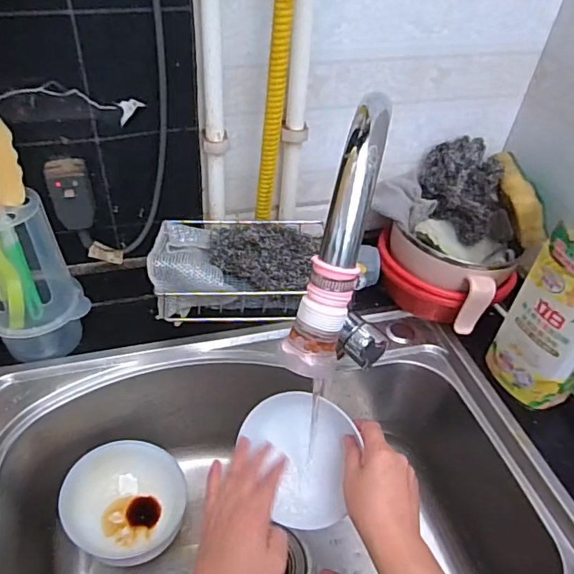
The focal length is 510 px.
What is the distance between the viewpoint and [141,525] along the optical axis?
0.58 m

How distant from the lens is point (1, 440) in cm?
50.0

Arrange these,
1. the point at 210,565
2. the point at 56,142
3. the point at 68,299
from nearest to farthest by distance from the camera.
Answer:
1. the point at 210,565
2. the point at 56,142
3. the point at 68,299

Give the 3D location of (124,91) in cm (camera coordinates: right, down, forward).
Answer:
(-16.7, -19.4, 53.1)

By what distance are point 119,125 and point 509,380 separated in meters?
0.52

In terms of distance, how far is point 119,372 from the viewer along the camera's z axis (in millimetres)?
591

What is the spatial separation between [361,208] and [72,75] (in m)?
0.36

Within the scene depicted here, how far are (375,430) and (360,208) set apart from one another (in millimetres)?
266

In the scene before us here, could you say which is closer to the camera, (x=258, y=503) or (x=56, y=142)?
(x=258, y=503)

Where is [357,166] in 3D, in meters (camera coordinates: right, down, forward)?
(0.039, -0.067, 0.306)

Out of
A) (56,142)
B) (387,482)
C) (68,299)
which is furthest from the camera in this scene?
(68,299)

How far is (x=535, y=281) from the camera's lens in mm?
535

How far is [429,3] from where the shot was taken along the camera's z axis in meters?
0.57

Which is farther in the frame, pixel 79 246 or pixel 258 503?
pixel 79 246

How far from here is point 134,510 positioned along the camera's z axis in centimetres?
59.0

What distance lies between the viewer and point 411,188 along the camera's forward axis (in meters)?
0.67

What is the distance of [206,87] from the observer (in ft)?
1.74

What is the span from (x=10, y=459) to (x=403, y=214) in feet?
1.72

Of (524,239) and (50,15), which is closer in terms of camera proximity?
(50,15)

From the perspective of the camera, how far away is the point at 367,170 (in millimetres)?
307

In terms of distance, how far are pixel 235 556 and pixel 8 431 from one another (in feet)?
0.94

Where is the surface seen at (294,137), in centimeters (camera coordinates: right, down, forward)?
(0.5, -16.1, 58.8)

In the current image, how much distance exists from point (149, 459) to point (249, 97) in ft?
1.45
